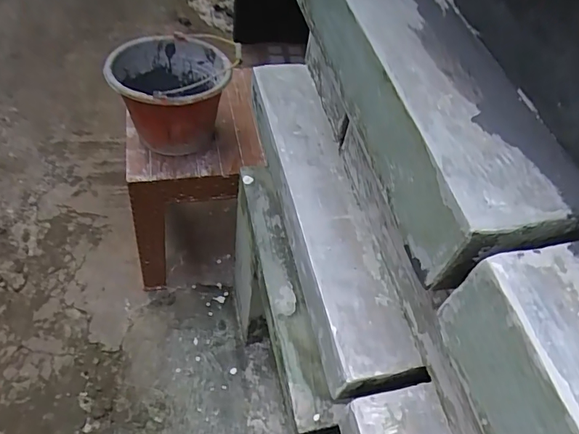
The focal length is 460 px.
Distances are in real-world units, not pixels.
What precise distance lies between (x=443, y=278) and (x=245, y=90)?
1.153 m

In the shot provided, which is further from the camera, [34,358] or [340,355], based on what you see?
[34,358]

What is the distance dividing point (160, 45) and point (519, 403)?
3.591ft

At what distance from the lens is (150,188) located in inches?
43.00

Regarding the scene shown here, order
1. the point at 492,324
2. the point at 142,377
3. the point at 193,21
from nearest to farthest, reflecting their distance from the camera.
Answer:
the point at 492,324
the point at 142,377
the point at 193,21

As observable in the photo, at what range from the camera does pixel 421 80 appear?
12.63 inches

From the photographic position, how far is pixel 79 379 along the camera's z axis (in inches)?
47.82

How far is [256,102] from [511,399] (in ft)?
2.045

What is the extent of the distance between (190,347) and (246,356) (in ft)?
0.525

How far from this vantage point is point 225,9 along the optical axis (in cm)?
229.6

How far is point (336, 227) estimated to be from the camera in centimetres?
58.8

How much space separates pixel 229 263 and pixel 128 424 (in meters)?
0.525

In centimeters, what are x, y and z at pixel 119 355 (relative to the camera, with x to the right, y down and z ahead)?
(-46.6, 38.0, 125.9)

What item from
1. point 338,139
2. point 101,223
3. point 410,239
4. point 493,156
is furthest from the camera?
point 101,223

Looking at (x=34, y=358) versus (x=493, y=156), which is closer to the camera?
(x=493, y=156)

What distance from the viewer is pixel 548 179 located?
0.914 ft

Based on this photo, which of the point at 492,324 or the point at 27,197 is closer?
the point at 492,324

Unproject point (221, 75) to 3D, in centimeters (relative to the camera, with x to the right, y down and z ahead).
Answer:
(-15.4, -32.2, 104.7)

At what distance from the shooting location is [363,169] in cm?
59.2

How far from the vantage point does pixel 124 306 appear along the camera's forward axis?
1.339 m

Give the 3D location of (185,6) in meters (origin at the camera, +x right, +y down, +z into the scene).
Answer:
(-0.501, -1.015, 2.216)

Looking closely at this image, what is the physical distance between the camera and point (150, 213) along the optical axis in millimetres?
1156

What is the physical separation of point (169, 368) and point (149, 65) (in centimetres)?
79.8
